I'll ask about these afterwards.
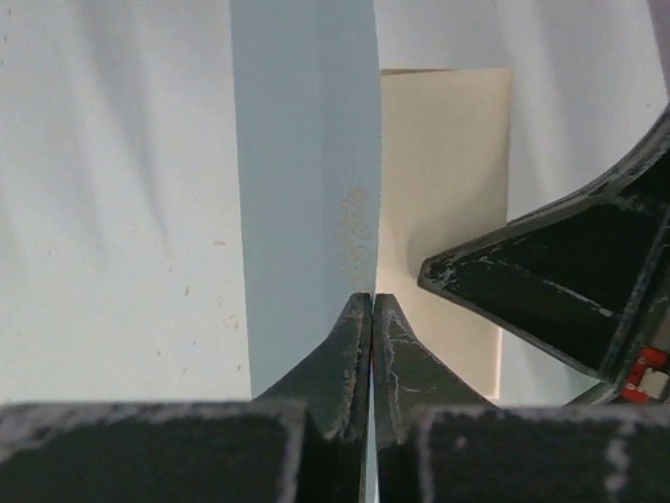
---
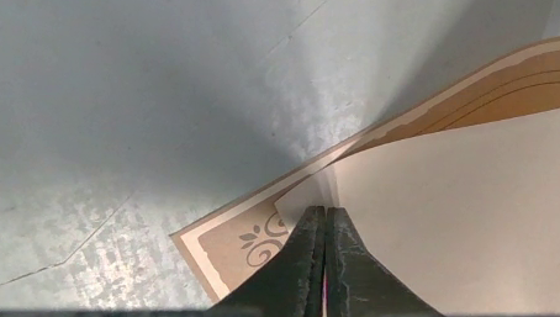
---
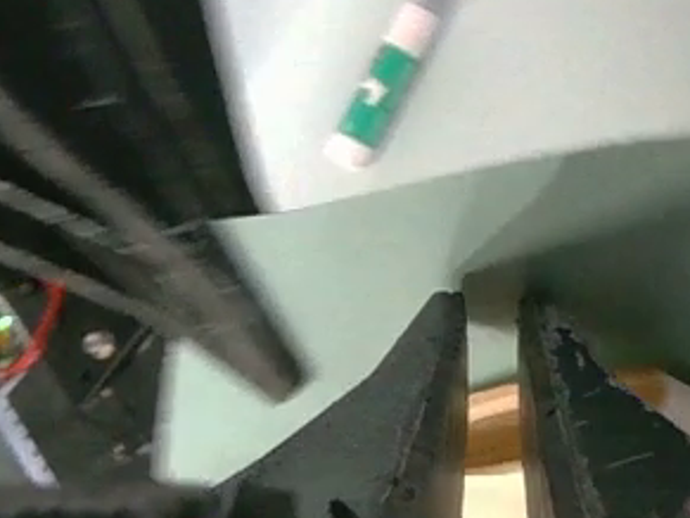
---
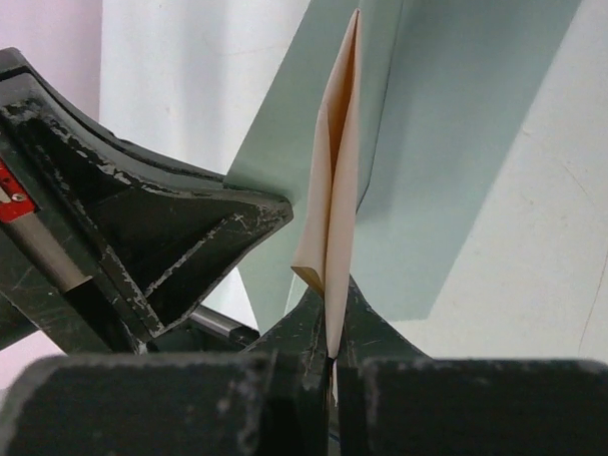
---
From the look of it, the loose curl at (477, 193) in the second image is 164 mm from the camera.
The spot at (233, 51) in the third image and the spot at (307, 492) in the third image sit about 488 mm from each other.
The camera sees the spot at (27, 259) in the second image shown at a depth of 115 mm.
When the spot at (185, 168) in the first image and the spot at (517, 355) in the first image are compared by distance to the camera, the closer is the spot at (185, 168) in the first image.
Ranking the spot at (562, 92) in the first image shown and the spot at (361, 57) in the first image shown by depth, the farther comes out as the spot at (562, 92) in the first image shown.
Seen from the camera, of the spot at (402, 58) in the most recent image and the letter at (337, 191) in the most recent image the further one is the spot at (402, 58) in the most recent image.
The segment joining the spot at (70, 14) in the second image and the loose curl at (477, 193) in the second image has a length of 128 mm.
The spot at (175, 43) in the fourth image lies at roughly 548 mm from the camera.
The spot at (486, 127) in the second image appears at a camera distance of 149 mm.
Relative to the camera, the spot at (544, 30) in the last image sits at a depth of 293 mm.
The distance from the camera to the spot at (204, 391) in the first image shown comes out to 374 mm.
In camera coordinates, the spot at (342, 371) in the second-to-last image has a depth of 176 mm.
